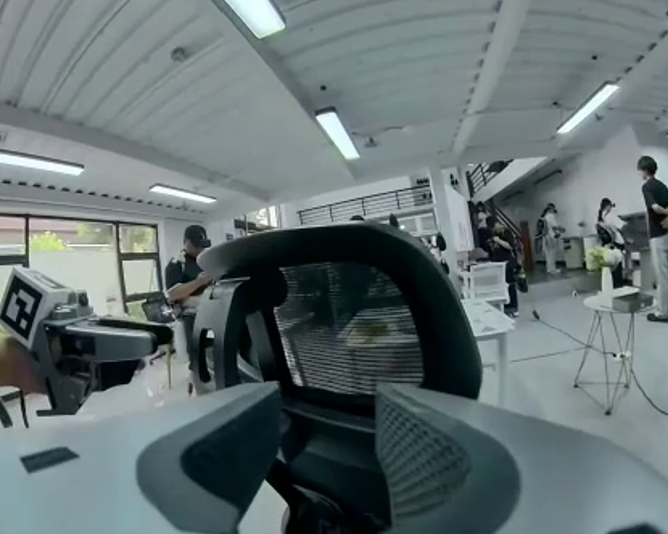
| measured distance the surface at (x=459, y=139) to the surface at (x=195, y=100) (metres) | 3.740 |
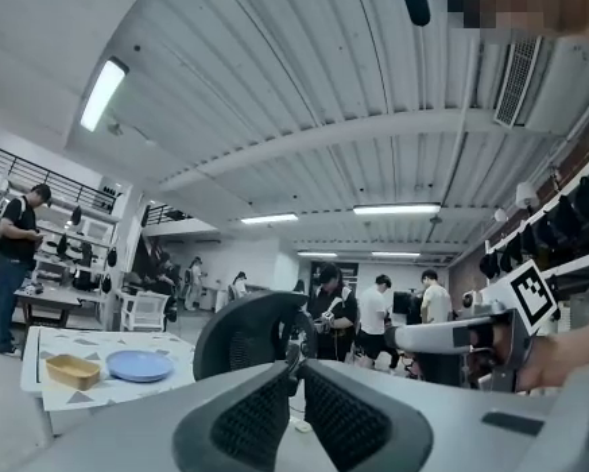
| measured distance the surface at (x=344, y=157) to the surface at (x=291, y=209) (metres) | 1.864 |
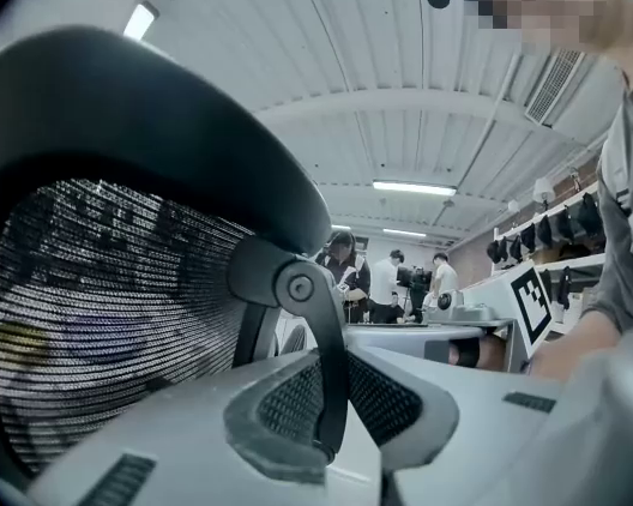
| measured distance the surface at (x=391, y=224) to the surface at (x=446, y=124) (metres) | 3.058 |
